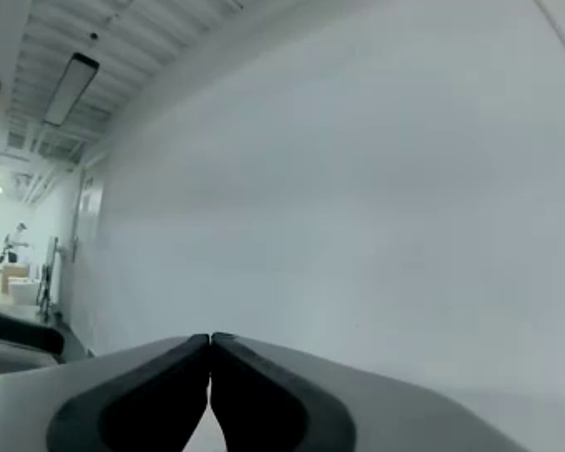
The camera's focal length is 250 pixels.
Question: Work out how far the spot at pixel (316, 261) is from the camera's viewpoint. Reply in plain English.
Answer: Close to 83.3 cm.

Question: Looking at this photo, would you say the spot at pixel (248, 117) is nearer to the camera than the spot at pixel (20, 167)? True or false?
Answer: true

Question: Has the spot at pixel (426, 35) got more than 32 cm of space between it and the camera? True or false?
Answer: true

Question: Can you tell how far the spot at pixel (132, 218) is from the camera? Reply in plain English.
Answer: Looks like 155.3 cm.

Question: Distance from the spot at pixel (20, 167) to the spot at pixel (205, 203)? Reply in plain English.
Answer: Approximately 424.7 cm.

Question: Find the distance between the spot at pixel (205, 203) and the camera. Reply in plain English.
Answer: About 115.9 cm from the camera.

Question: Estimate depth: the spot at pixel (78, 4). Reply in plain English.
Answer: It's about 90.3 cm away.

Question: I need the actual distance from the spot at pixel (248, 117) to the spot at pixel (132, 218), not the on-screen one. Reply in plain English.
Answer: I'd say 112.0 cm.

